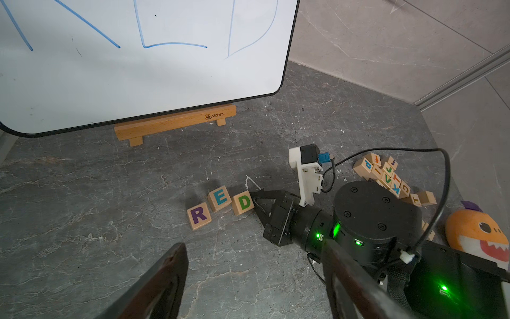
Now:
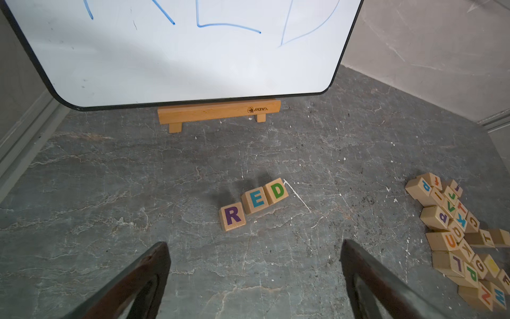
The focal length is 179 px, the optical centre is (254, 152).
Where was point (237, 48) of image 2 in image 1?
[186, 63]
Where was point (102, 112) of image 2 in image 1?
[56, 134]
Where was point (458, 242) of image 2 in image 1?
hidden
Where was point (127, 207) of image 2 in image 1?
[94, 223]
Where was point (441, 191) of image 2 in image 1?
[380, 166]
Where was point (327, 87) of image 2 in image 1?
[278, 88]
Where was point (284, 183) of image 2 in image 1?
[246, 178]
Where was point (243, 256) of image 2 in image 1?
[213, 249]
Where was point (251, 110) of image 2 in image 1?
[208, 117]
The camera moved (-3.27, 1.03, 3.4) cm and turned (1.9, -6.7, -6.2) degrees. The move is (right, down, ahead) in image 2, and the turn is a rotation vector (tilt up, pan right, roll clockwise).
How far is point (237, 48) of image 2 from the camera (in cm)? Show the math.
In image 1: (186, 63)
Lens distortion: small, but non-square pixels can throw off triangulation
Estimated depth: about 24.6 cm
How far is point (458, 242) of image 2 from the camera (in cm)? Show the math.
In image 1: hidden, so can't triangulate
Estimated depth: about 34.4 cm
